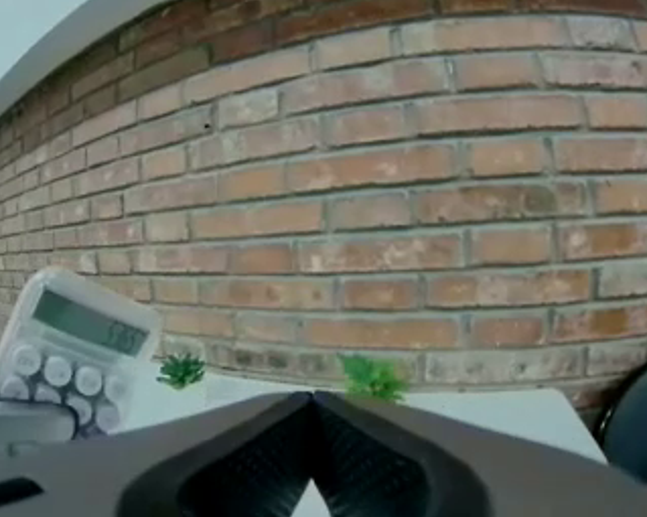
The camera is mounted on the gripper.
Q: What's the depth to the surface at (388, 390), in millimetres? Reply in plain English.
A: Looks like 336 millimeters.
Q: What's the depth to the surface at (216, 278), in millimetres? Reply in plain English.
A: Looks like 494 millimeters.
Q: What's the depth to the surface at (82, 130), in millimetres? Reply in plain English.
A: Looks like 534 millimeters.
Q: What's the depth to the surface at (293, 278), in millimetres? Reply in plain English.
A: Looks like 454 millimeters.
Q: What's the depth to the surface at (31, 313), in millimetres? Reply in plain English.
A: Looks like 129 millimeters.
Q: What's the depth to the surface at (540, 53), in millimetres? Reply in plain English.
A: Looks like 306 millimeters.
Q: What's the range from the camera to the surface at (69, 404), in millimetres? Reply in plain English.
A: The camera is 135 millimeters from the surface at (69, 404).
Q: The surface at (216, 278) from the surface at (31, 313), distance, in millimetres? Reply in plain English.
A: ~365 millimeters
